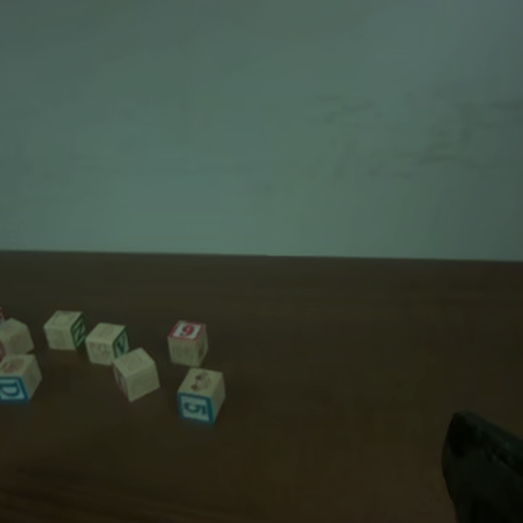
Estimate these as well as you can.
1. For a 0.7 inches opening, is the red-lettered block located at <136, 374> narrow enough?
no
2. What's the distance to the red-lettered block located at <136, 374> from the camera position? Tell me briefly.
In this image, the depth of the red-lettered block located at <136, 374> is roughly 16.2 inches.
